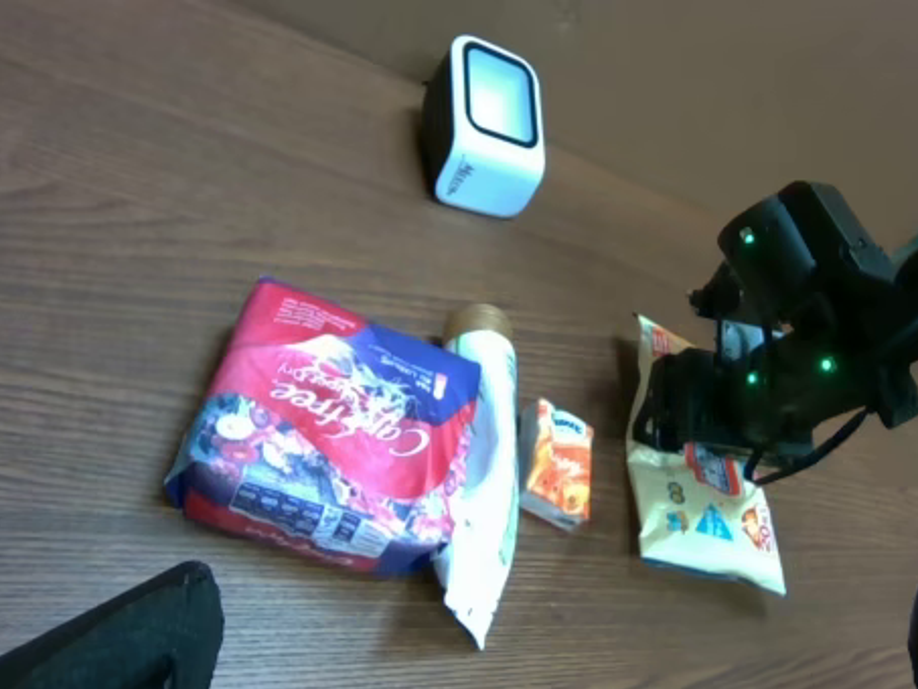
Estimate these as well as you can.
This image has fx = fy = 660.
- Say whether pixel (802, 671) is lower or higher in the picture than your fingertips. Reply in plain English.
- Pixel (802, 671) is lower in the picture.
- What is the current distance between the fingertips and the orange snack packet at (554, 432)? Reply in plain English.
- Straight-line range from the fingertips to the orange snack packet at (554, 432): 13.4 inches.
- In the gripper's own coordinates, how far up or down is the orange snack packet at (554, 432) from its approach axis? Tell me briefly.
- You'd move 6.3 inches down.
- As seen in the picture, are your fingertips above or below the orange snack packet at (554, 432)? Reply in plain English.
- The fingertips appear below the orange snack packet at (554, 432) in the picture.
